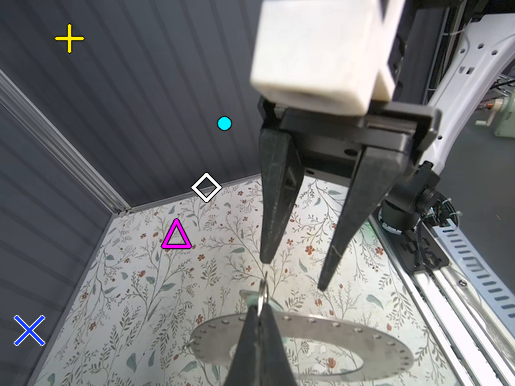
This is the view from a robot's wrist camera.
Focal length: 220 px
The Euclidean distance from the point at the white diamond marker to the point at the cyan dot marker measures 0.229 meters.
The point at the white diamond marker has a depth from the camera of 0.743 meters.
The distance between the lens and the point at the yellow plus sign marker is 0.455 meters.
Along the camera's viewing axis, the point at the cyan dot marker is 0.602 meters out.
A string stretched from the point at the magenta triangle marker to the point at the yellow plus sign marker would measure 0.460 meters.
